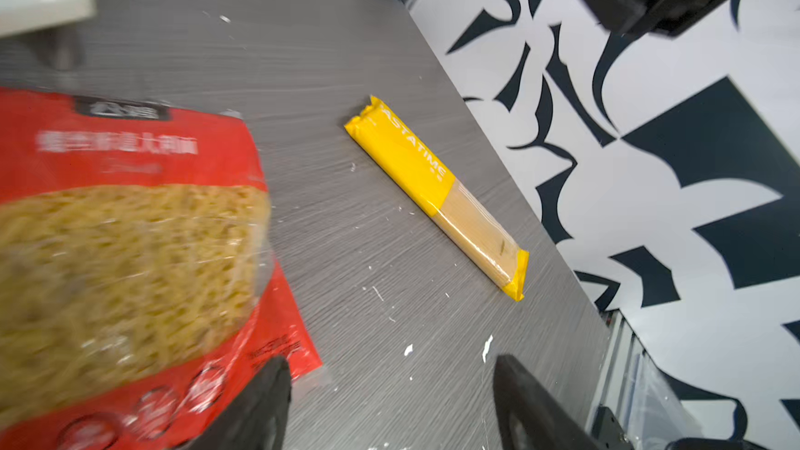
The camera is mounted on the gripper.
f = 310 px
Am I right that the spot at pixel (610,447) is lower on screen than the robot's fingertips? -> yes
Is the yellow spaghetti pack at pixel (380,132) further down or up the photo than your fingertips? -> up
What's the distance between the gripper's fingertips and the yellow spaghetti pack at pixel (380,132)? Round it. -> 30 cm
